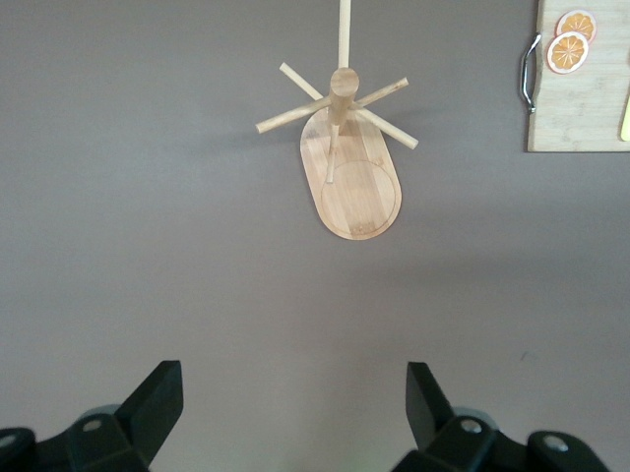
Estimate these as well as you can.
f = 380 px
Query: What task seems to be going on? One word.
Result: Manipulation
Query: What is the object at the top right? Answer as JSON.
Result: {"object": "cutting board with a metal handle"}
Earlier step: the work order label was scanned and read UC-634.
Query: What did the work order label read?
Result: It read UC-634.
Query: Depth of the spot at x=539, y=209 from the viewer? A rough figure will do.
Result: 25 inches
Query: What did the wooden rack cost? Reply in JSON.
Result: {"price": null, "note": "can't tell from the photo"}
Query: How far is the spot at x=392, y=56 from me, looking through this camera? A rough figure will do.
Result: 23 inches
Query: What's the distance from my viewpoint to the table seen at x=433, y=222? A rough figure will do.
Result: 25 inches
